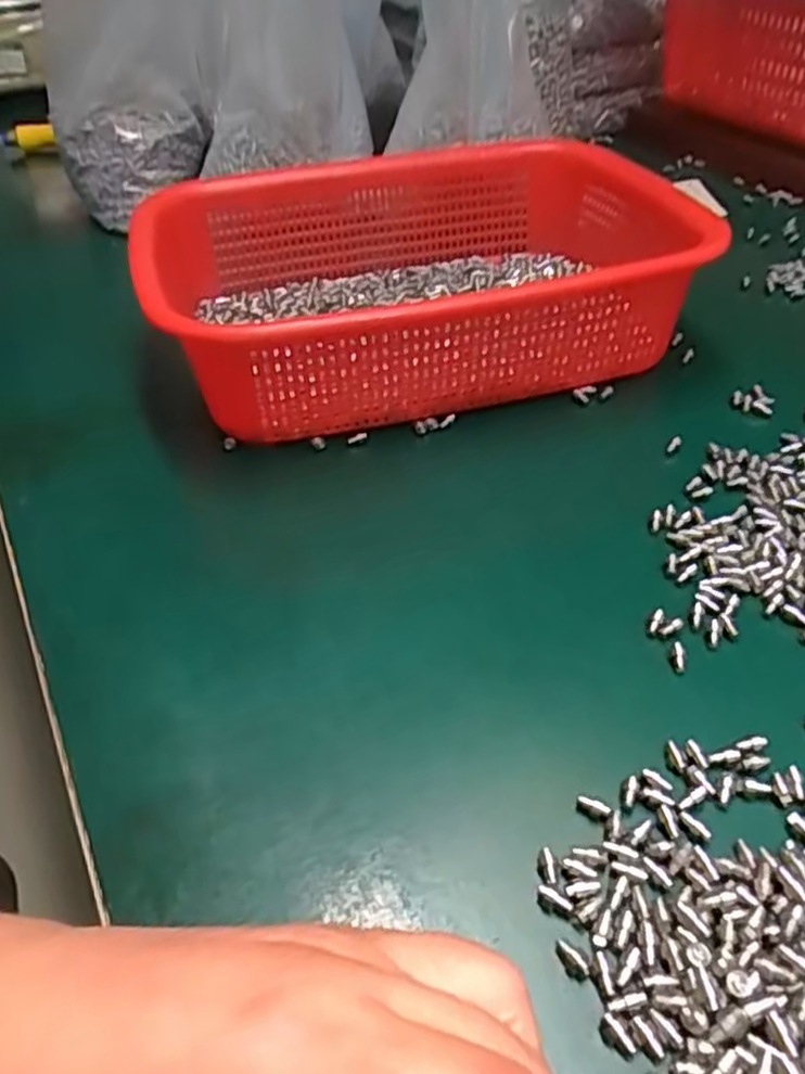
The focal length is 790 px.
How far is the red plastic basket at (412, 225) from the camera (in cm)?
44.0
